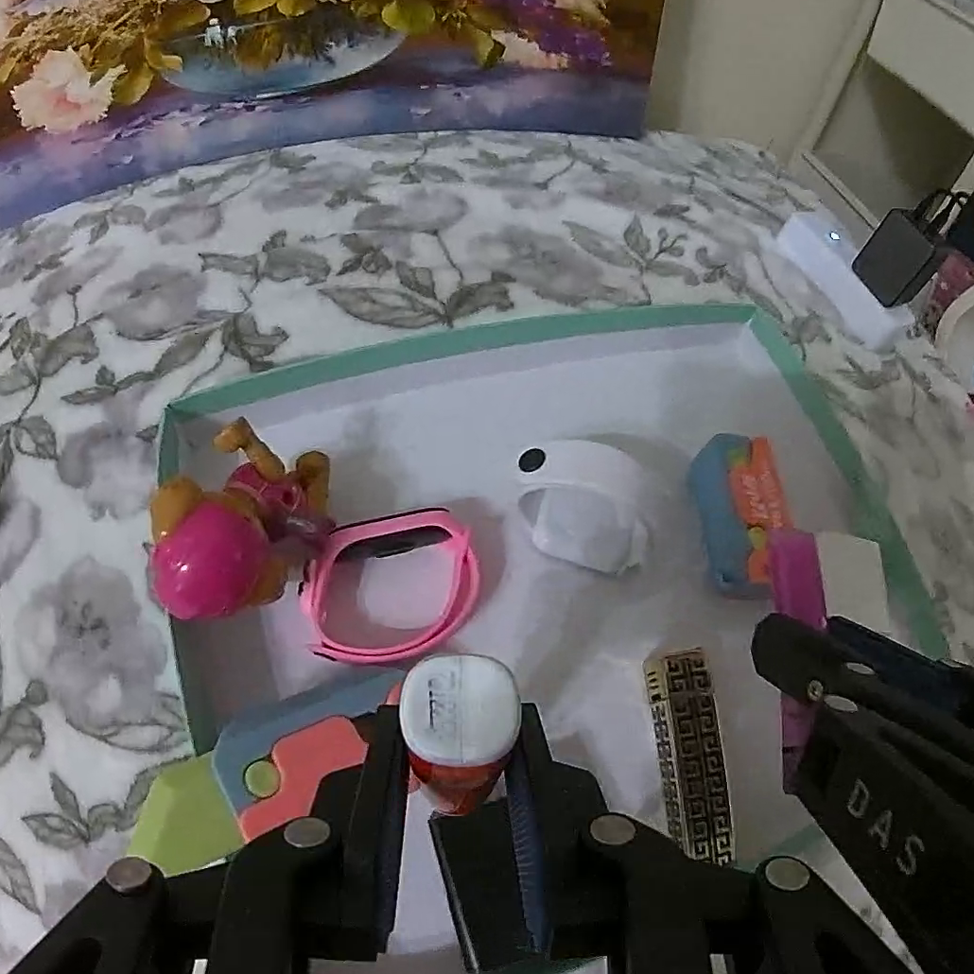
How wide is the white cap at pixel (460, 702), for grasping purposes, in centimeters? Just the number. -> 2.1
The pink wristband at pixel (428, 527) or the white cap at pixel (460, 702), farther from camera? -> pink wristband
